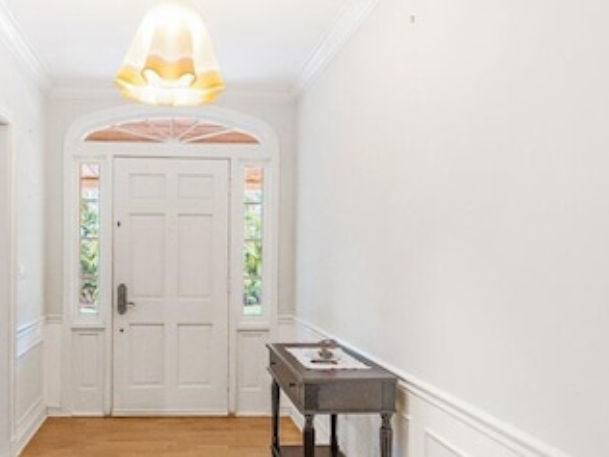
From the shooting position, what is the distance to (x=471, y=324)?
2.21 metres

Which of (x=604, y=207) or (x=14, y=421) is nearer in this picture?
(x=604, y=207)

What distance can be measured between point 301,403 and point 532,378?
1.17 m

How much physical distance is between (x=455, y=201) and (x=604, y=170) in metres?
0.76

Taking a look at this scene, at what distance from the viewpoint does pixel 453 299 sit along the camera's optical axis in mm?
2336

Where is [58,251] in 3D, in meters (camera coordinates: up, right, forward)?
(-0.20, -2.10, 4.70)

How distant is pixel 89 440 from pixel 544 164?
3.67 m

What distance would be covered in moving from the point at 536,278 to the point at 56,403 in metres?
4.18

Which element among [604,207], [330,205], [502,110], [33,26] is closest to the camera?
[604,207]

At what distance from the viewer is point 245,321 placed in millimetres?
5119

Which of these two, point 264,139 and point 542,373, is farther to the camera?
point 264,139

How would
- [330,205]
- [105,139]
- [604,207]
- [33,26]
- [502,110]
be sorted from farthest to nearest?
[105,139] → [330,205] → [33,26] → [502,110] → [604,207]

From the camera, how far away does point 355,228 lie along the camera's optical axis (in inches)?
138

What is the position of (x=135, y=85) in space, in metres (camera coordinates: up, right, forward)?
(0.63, -0.74, 2.48)

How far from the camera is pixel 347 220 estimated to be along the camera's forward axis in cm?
366

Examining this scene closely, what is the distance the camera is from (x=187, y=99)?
8.79ft

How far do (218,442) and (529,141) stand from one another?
326 centimetres

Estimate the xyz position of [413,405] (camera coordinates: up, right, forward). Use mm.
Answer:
(-783, 456, 2692)

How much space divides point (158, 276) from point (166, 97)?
8.37ft

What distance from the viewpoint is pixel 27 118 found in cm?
402

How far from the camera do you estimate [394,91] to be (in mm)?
2965

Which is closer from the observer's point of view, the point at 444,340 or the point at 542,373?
the point at 542,373

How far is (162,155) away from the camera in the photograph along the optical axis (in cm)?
492
